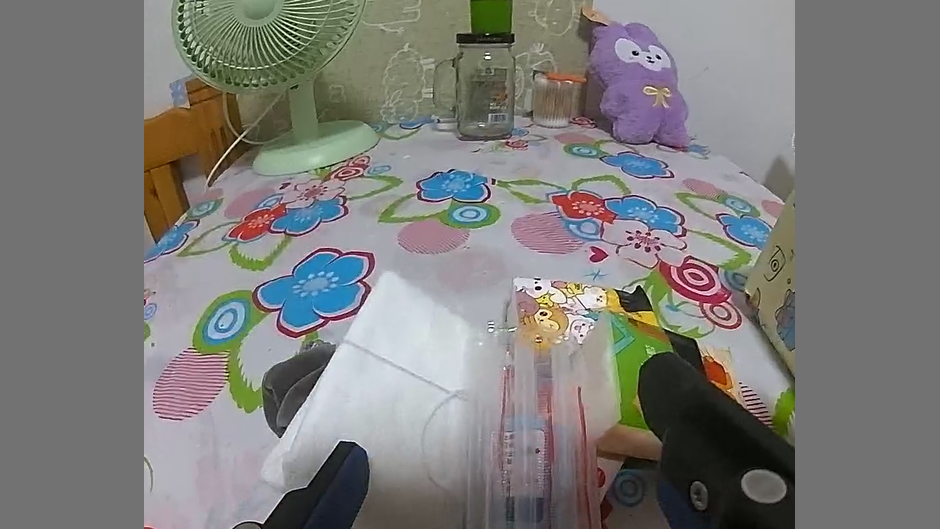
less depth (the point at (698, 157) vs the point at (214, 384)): the point at (214, 384)
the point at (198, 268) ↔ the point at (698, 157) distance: 59.6 cm
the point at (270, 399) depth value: 14.0 cm
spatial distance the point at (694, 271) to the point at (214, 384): 31.8 cm
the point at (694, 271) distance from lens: 27.3 cm
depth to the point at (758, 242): 31.4 cm
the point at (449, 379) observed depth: 14.3 cm
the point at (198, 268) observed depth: 30.5 cm
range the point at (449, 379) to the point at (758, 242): 31.9 cm
